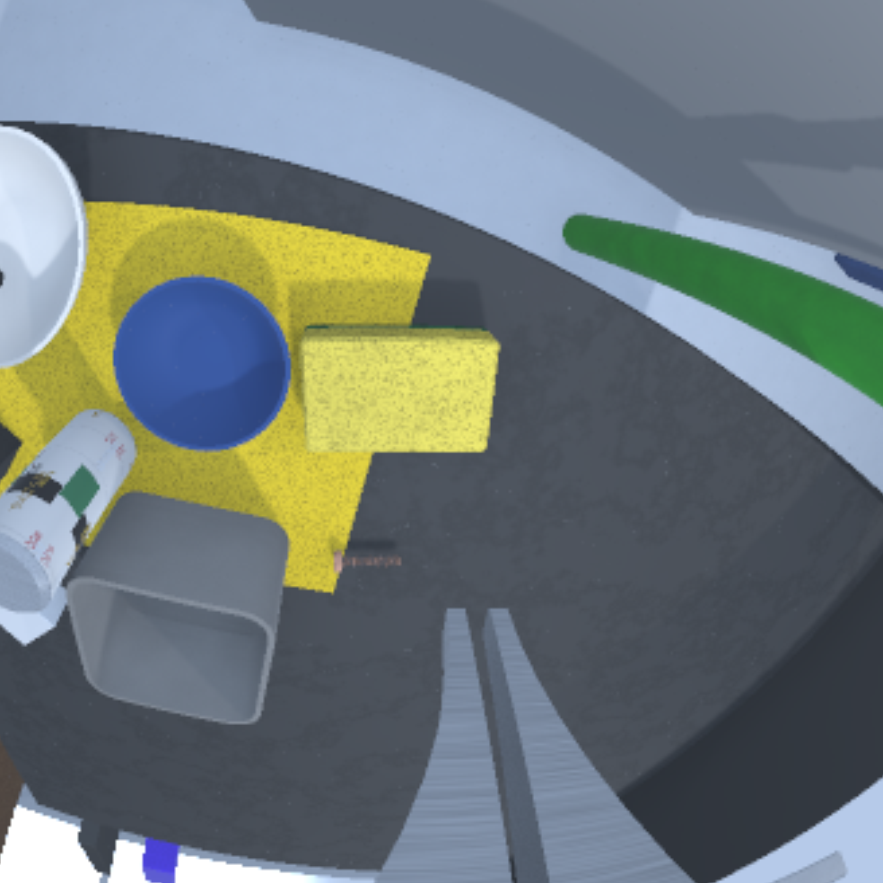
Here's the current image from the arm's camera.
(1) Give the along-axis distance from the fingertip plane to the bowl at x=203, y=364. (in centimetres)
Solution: 18.5 cm.
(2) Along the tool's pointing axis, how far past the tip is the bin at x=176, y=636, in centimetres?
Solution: 17.1 cm.
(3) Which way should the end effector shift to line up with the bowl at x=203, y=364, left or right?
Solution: Left.
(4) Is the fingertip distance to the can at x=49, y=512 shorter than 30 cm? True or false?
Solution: True.
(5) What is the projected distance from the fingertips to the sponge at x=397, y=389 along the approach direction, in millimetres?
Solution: 164 mm.
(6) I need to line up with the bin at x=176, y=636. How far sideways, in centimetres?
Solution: 19.3 cm to the left.
